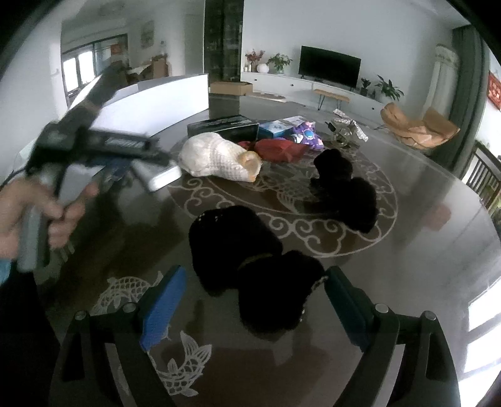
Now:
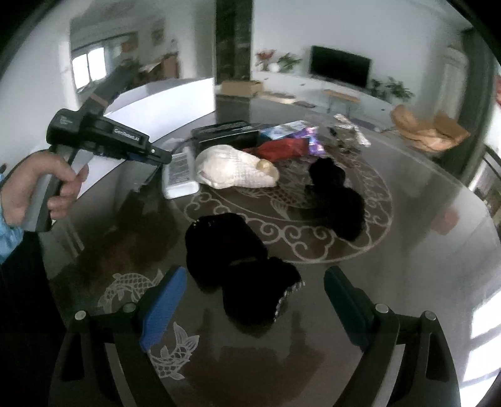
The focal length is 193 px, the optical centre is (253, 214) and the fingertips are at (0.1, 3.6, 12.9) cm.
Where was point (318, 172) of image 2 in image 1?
[324, 166]
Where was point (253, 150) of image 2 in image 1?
[251, 144]
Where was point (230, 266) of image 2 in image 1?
[242, 264]
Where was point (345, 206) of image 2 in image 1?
[357, 197]
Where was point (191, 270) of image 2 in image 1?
[197, 271]
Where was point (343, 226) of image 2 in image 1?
[357, 217]
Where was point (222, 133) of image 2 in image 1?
[220, 127]
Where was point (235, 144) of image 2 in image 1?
[232, 137]
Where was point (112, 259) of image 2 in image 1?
[106, 262]
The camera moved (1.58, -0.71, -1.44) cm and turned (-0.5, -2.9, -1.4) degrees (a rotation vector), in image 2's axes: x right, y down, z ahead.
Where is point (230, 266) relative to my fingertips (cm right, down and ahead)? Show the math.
Same point in image 1: (242, 264)
Lens distortion: small
Corrected for the turn = (242, 264) rotated by (0.5, 2.9, 1.4) degrees = (251, 262)
Disparity in x = 251 - 230 = 21 px
Pixels from centre = 251 - 253 = -2 px
Depth = (focal length × move right - pixels from centre × move ahead) / disparity = (193 × 1.58 - (-2) × (-1.44)) / 21 = (304.94 - 2.88) / 21 = 302.06 / 21 = 14.4 cm
Right of the camera = (x - centre x) × depth / focal length = (230 - 253) × 14.4 / 193 = -1.7 cm
Down from the camera = (y - centre y) × depth / focal length = (266 - 214) × 14.4 / 193 = 3.9 cm
Offset = (right, down, depth) - fingertips = (-1.7, 3.9, 14.4) - (0.1, 3.6, 12.9) = (-1.8, 0.3, 1.5) cm
Between the fingers? maybe
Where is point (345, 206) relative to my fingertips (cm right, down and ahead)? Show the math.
Same point in image 1: (357, 197)
Lens distortion: too large to triangulate
Depth by eye ≈ 16.3 cm
Right of the camera ≈ 8.4 cm
Down from the camera ≈ -0.8 cm
Offset = (right, down, depth) - fingertips = (8.4, -0.8, 16.3) - (0.1, 3.6, 12.9) = (8.3, -4.4, 3.4) cm
Between the fingers? no
